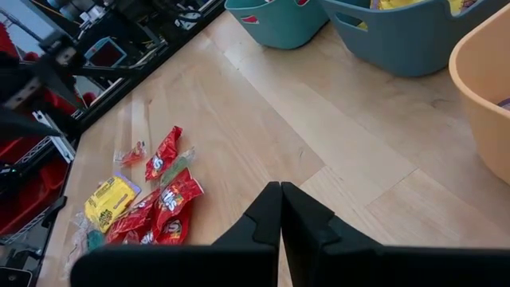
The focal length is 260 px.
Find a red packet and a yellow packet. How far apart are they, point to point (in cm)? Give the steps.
Red packet: pixel (160, 162), depth ≈ 36.4 cm
Yellow packet: pixel (117, 191), depth ≈ 37.2 cm
Offset in the image plane ≈ 7.9 cm
Depth offset = 37.2 - 36.4 = 0.8 cm
Distance = √(offset in the image plane² + depth offset²) = √(7.9² + 0.8²) = 7.9 cm
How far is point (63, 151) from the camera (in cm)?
61.0
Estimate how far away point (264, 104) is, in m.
0.330
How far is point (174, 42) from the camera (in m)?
0.661
